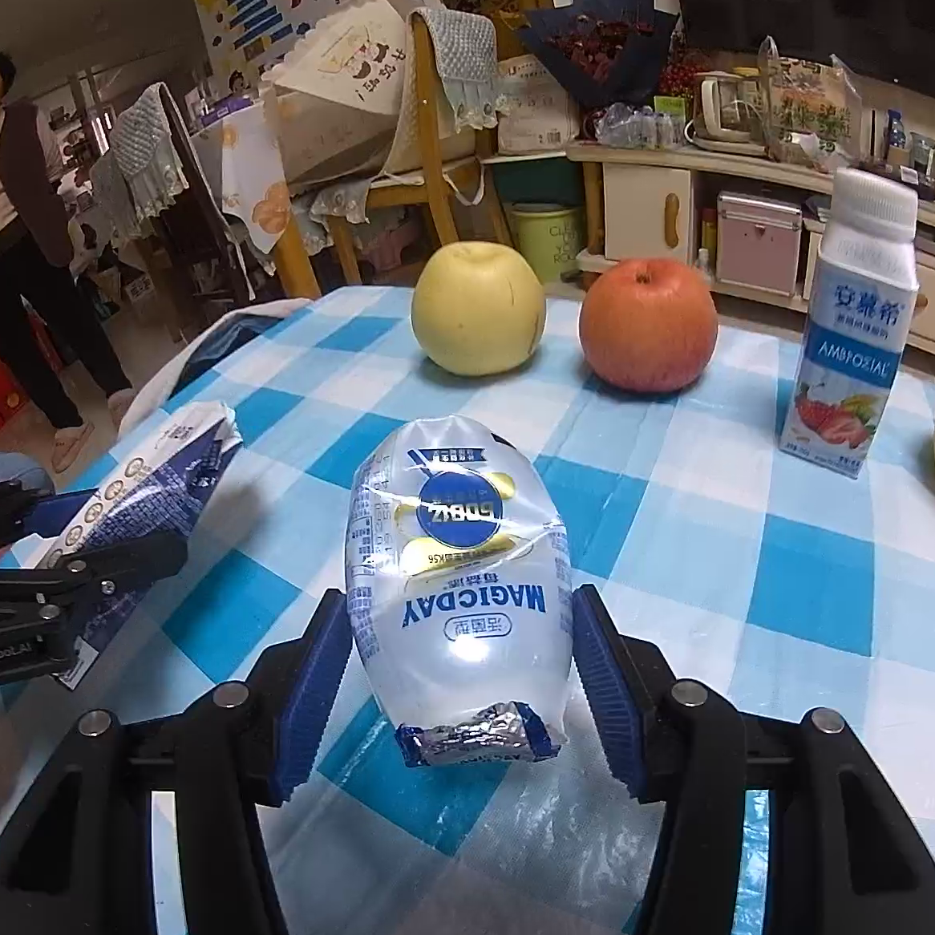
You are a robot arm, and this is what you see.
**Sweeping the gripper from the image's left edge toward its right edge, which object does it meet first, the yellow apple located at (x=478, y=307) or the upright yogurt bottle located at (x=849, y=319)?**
the yellow apple

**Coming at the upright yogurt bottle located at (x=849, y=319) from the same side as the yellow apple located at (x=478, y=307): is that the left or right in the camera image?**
left

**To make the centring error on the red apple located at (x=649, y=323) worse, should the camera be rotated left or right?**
left

